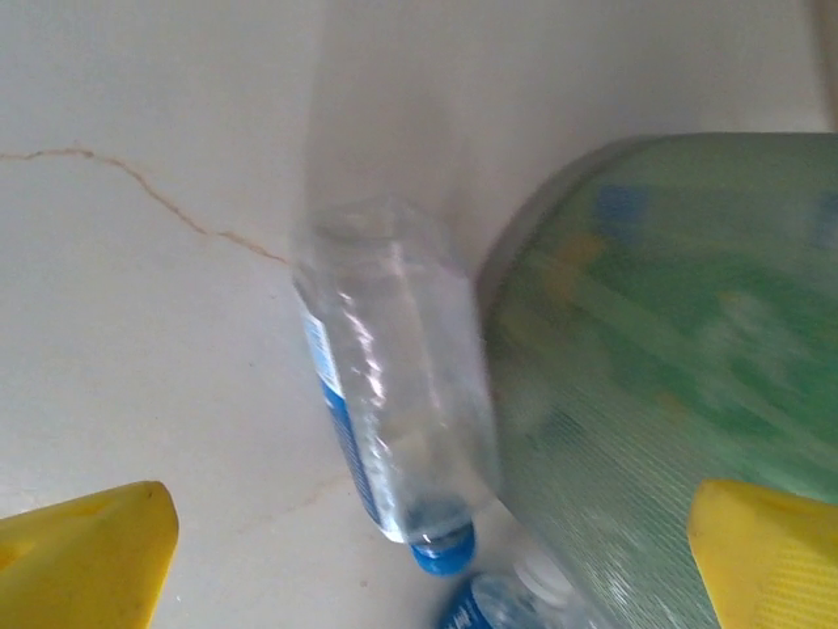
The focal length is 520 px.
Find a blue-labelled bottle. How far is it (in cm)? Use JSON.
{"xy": [385, 291], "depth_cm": 15.2}
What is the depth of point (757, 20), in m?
0.255
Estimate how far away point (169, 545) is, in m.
0.094
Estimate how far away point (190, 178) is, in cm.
16.1
